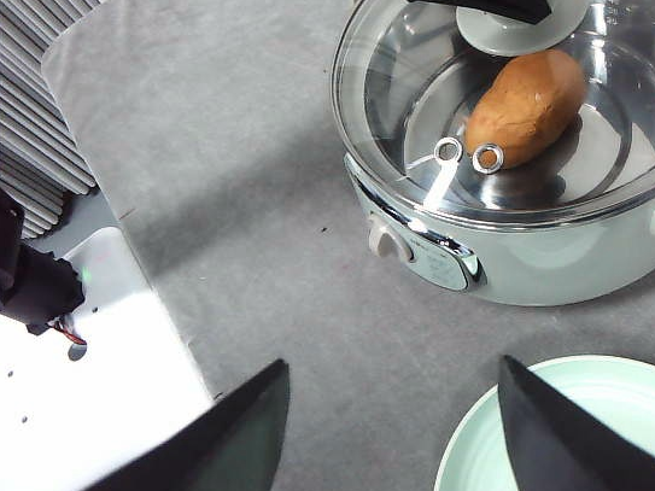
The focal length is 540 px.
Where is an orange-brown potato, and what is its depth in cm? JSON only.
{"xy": [526, 105], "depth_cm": 35.0}
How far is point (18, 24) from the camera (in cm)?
124.6
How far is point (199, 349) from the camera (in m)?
0.453
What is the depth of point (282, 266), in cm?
46.7
